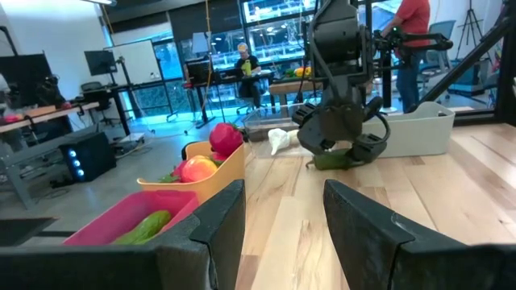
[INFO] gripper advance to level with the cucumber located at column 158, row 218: 231 mm
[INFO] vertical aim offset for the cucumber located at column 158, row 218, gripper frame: down 176 mm
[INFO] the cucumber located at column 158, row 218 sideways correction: left 163 mm
